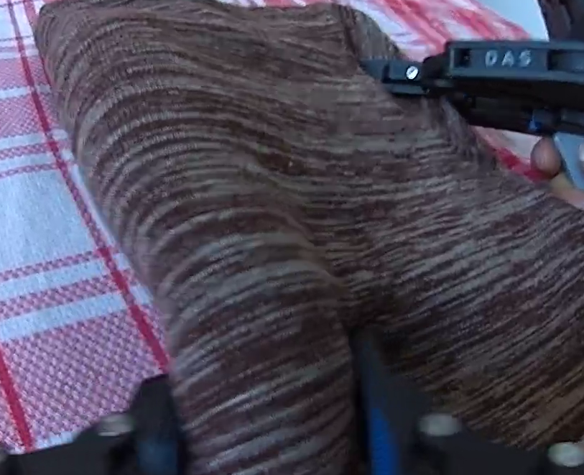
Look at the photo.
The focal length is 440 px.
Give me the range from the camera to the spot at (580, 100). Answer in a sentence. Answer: The distance between the lens and the spot at (580, 100) is 15.2 centimetres.
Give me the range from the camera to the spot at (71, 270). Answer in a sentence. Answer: The distance between the lens and the spot at (71, 270) is 12.4 centimetres.
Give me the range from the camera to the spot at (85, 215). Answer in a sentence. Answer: The distance between the lens and the spot at (85, 215) is 14.0 centimetres.
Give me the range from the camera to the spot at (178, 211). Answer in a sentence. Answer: The distance between the lens and the spot at (178, 211) is 10.2 centimetres.
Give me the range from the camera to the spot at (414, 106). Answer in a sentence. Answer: The distance between the lens and the spot at (414, 106) is 19.8 centimetres.
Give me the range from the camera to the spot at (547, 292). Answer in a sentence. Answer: The distance between the lens and the spot at (547, 292) is 13.7 centimetres.
